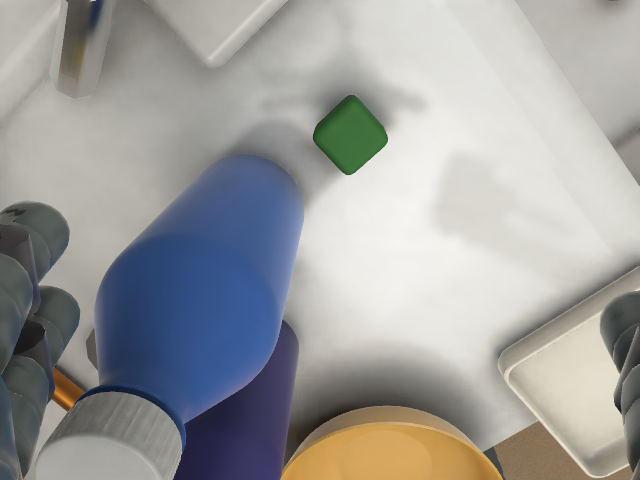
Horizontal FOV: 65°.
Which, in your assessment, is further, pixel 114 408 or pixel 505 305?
pixel 505 305

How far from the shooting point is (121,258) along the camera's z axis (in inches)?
7.43

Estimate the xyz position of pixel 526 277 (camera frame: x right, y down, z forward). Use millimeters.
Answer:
(140, 25, 342)

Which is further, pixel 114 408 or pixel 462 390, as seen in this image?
pixel 462 390

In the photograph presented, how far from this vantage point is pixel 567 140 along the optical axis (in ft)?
1.021

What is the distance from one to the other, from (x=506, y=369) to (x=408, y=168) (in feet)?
0.508

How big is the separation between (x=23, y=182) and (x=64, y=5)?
6.60 inches

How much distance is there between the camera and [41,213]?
0.116 metres

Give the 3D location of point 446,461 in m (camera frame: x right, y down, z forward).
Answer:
(0.099, 0.173, 0.393)

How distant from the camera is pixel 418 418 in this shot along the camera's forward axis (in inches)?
13.47

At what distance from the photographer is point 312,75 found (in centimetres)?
29.9

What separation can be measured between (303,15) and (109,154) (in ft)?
0.490

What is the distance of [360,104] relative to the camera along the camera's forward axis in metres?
0.277

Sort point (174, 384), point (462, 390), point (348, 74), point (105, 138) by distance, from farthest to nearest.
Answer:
point (462, 390), point (105, 138), point (348, 74), point (174, 384)

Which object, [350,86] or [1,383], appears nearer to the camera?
[1,383]

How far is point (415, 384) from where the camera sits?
1.247 ft

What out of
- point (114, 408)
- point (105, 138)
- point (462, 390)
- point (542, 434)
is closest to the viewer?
point (114, 408)

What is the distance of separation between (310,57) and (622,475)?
5.462 feet

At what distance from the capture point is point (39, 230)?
0.365ft

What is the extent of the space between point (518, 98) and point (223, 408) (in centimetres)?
24.4

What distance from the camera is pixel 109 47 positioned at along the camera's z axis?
298 millimetres

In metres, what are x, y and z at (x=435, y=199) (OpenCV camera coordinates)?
(0.074, -0.026, 0.324)

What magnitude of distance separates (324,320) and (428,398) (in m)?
0.104
